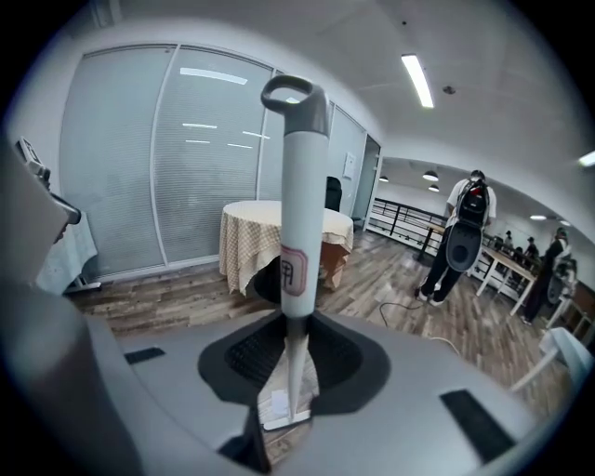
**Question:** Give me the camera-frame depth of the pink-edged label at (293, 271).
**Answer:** Looking through the camera, the pink-edged label at (293, 271) is about 3.1 inches away.

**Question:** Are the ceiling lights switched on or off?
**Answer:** The ceiling lights are switched on.

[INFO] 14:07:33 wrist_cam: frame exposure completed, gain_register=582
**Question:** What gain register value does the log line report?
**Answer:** The value is 582.

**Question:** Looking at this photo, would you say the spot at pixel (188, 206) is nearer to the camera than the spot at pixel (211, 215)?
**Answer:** Yes

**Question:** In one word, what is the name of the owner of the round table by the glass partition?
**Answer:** Unknown

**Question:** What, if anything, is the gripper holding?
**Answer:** The gripper is holding a white cylindrical handle with a grey looped top.

